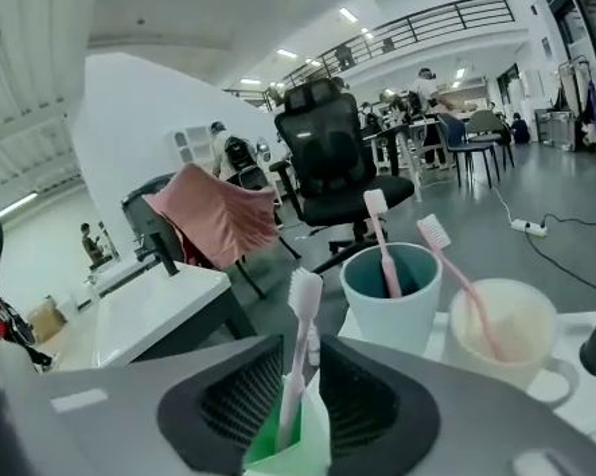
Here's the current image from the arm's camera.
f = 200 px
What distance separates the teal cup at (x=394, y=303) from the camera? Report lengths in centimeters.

Approximately 12.9 cm

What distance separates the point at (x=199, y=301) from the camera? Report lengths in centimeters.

Approximately 47.9 cm

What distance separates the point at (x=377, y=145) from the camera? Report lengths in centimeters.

Approximately 204.3 cm

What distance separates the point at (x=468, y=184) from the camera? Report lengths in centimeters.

Approximately 177.6 cm

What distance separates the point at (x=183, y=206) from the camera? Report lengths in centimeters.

Approximately 100.4 cm

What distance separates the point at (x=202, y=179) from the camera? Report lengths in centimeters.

Approximately 94.4 cm

